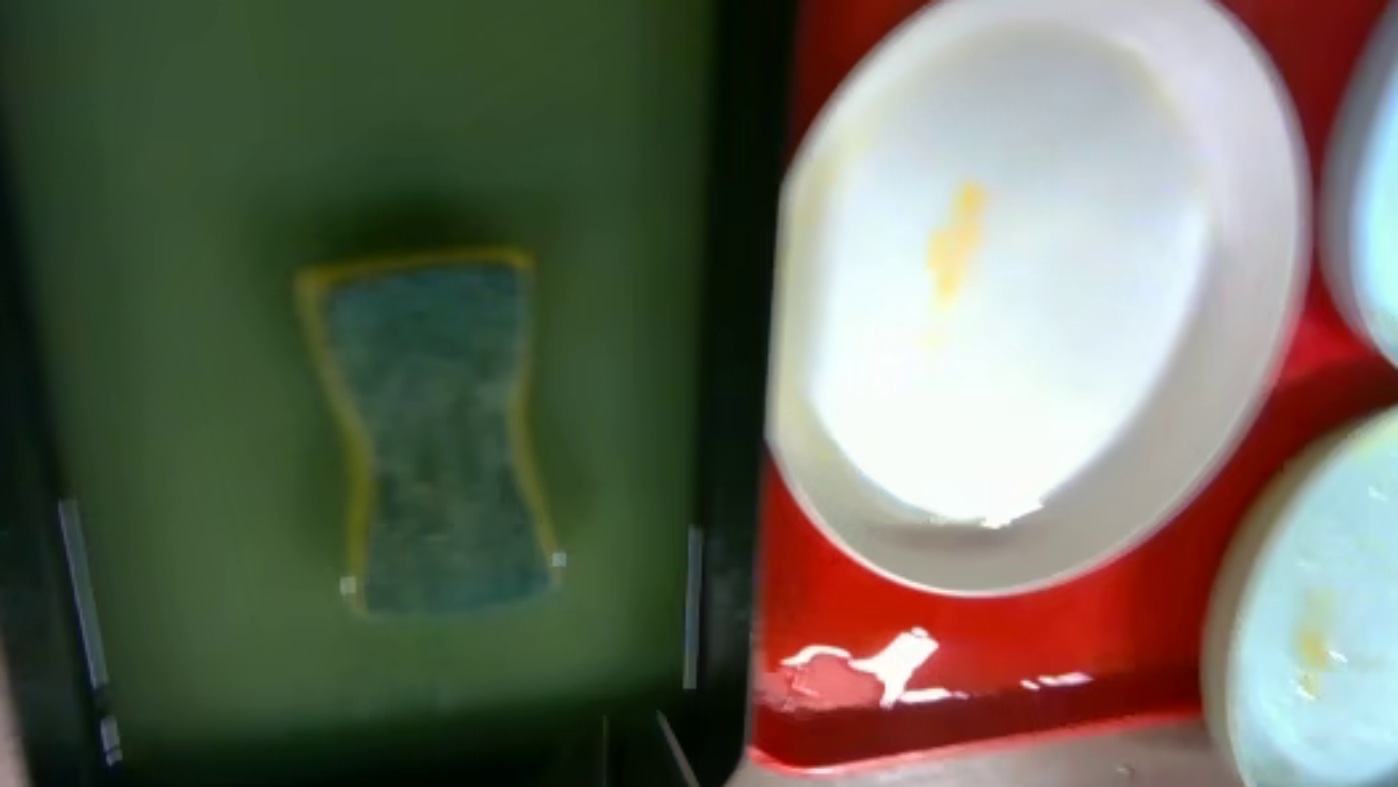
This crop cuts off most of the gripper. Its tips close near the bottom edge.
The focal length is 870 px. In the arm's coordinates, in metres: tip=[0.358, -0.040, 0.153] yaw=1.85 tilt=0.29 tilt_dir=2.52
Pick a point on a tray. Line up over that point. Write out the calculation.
Tray: pixel (142, 160)
Spot straight below the gripper: (503, 442)
Error right in the image: about -0.082 m
Error up in the image: about 0.069 m
Image right, in the arm's axes = (cos(yaw), sin(yaw)) = (cos(1.85), sin(1.85)) = (-0.276, 0.961)
Image up, in the arm's axes = (-sin(yaw), cos(yaw)) = (-0.961, -0.276)
Move = error right * image right + error up * image up = -0.082 * (-0.276, 0.961) + 0.069 * (-0.961, -0.276) = (-0.044, -0.098) m
Target = tip + move = (0.358, -0.040) + (-0.044, -0.098) = (0.314, -0.138) m
Length of the move = sqrt((-0.044)^2 + (-0.098)^2) = 0.107 m
Lined up to begin with (within 0.02 m)? 0.107 >= 0.02, so no
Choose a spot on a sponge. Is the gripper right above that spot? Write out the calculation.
Sponge: pixel (415, 320)
Spot straight below the gripper: (503, 442)
Error right in the image: about -0.020 m
Error up in the image: about 0.032 m
Image right, in the arm's axes = (cos(yaw), sin(yaw)) = (cos(1.85), sin(1.85)) = (-0.276, 0.961)
Image up, in the arm's axes = (-sin(yaw), cos(yaw)) = (-0.961, -0.276)
Move = error right * image right + error up * image up = -0.020 * (-0.276, 0.961) + 0.032 * (-0.961, -0.276) = (-0.025, -0.028) m
Target = tip + move = (0.358, -0.040) + (-0.025, -0.028) = (0.333, -0.068) m
Length of the move = sqrt((-0.025)^2 + (-0.028)^2) = 0.038 m
Lined up (within 0.02 m)? 0.038 >= 0.02, so no
